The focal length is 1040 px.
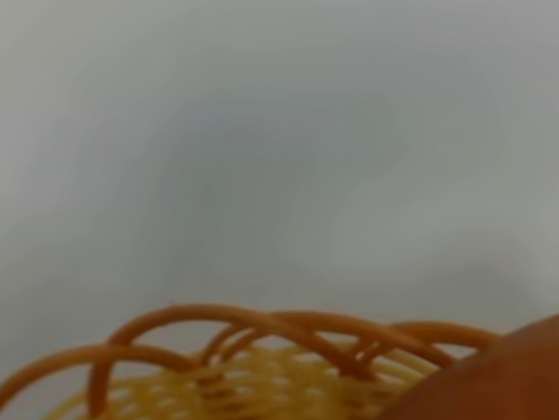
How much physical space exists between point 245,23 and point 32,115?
0.059 metres

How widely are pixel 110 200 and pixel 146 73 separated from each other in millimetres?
34

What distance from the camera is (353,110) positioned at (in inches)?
9.66

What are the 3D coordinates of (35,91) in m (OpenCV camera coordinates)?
(-0.062, -0.030, 0.272)

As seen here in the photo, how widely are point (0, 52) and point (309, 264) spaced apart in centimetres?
10.5

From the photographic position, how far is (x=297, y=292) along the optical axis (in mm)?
234

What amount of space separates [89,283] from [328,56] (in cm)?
7.9

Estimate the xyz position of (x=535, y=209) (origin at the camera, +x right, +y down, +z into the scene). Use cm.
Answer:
(5.6, 0.0, 22.5)

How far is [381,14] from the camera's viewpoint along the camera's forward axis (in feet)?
0.830

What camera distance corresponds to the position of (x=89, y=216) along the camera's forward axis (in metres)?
0.255

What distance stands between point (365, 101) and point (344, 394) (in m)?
0.077

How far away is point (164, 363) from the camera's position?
19.2 centimetres

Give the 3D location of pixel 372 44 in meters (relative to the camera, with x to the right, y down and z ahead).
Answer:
(0.022, -0.040, 0.251)

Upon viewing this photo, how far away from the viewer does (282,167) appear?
245 millimetres

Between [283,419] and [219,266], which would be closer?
[283,419]

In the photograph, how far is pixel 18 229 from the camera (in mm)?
259

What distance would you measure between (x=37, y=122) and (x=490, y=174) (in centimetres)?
11.5

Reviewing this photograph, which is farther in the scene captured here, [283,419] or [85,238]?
[85,238]

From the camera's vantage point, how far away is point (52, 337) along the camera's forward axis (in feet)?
0.809

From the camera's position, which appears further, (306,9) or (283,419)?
(306,9)

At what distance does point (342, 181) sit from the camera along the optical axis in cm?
24.0
